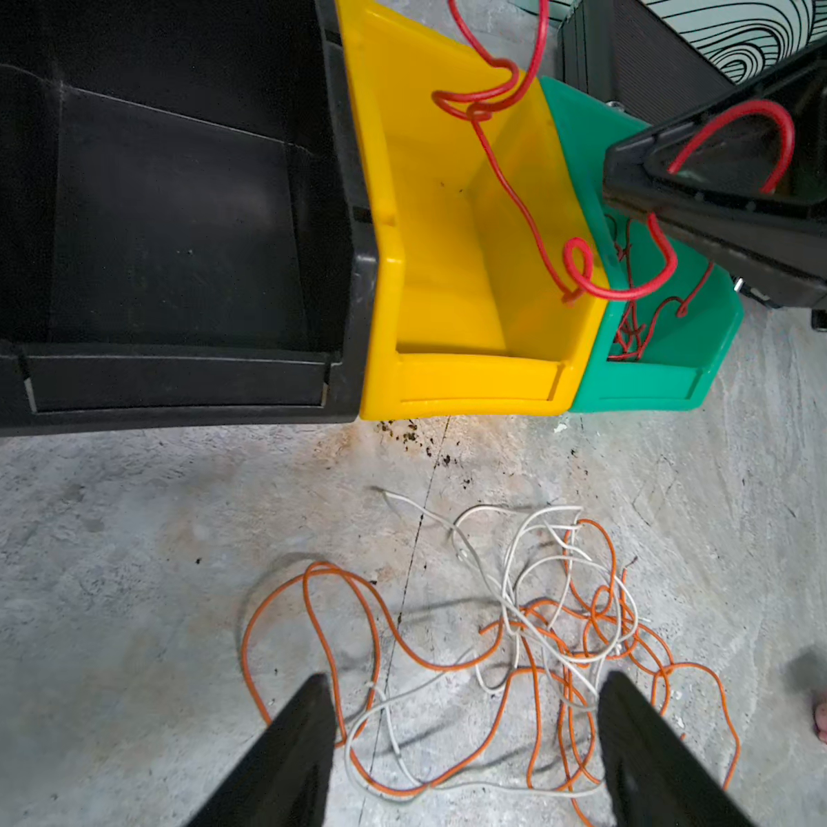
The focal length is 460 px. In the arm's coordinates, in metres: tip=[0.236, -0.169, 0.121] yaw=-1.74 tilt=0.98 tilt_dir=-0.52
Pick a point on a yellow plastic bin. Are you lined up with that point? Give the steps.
Yellow plastic bin: at (477, 271)
Going straight down, the gripper lands at: (329, 675)
Gap right in the picture ≈ 0.069 m
Gap up in the picture ≈ 0.216 m
Picture right, in the arm's axes = (cos(yaw), sin(yaw)) = (cos(-1.74), sin(-1.74)) = (-0.168, -0.986)
Picture up, in the arm's axes = (-sin(yaw), cos(yaw)) = (0.986, -0.168)
Move = gap right × picture right + gap up × picture up = 0.069 × (-0.168, -0.986) + 0.216 × (0.986, -0.168) = (0.201, -0.104) m
Target = tip + move = (0.236, -0.169) + (0.201, -0.104) = (0.437, -0.273) m
Length of the move = √(0.201² + (-0.104)²) = 0.226 m
Lined up (within 0.02 m)? 0.226 ≥ 0.02, so no
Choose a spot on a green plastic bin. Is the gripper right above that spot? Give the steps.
Green plastic bin: at (661, 383)
Going straight down, the gripper lands at: (329, 675)
Gap right in the picture ≈ 0.181 m
Gap up in the picture ≈ 0.150 m
Picture right, in the arm's axes = (cos(yaw), sin(yaw)) = (cos(-1.74), sin(-1.74)) = (-0.168, -0.986)
Picture up, in the arm's axes = (-sin(yaw), cos(yaw)) = (0.986, -0.168)
Move = gap right × picture right + gap up × picture up = 0.181 × (-0.168, -0.986) + 0.150 × (0.986, -0.168) = (0.117, -0.204) m
Target = tip + move = (0.236, -0.169) + (0.117, -0.204) = (0.353, -0.373) m
Length of the move = √(0.117² + (-0.204)²) = 0.235 m
Lined up (within 0.02 m)? 0.235 ≥ 0.02, so no
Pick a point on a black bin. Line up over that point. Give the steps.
Black bin: at (133, 182)
Going straight down, the gripper lands at: (329, 675)
Gap right in the picture ≈ -0.113 m
Gap up in the picture ≈ 0.194 m
Picture right, in the arm's axes = (cos(yaw), sin(yaw)) = (cos(-1.74), sin(-1.74)) = (-0.168, -0.986)
Picture up, in the arm's axes = (-sin(yaw), cos(yaw)) = (0.986, -0.168)
Move = gap right × picture right + gap up × picture up = -0.113 × (-0.168, -0.986) + 0.194 × (0.986, -0.168) = (0.210, 0.079) m
Target = tip + move = (0.236, -0.169) + (0.210, 0.079) = (0.446, -0.090) m
Length of the move = √(0.210² + 0.079²) = 0.224 m
Already lined up (within 0.02 m)? 0.224 ≥ 0.02, so no
